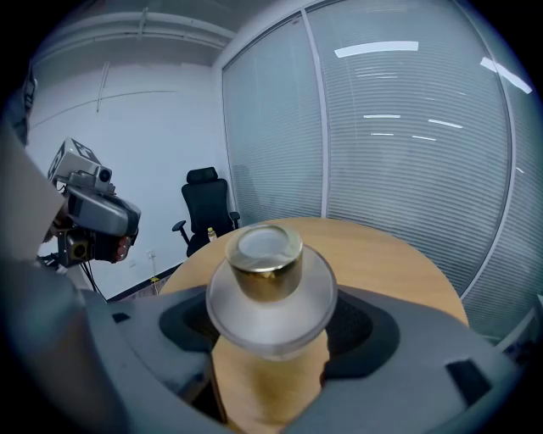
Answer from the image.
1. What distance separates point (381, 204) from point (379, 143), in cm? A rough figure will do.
32 centimetres.
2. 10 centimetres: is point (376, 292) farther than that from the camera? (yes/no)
Yes.
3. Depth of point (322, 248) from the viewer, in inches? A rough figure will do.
19 inches.
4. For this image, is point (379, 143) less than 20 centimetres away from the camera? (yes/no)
No.
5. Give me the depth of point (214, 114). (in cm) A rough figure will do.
117 centimetres.
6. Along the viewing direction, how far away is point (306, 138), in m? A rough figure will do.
0.71 metres.
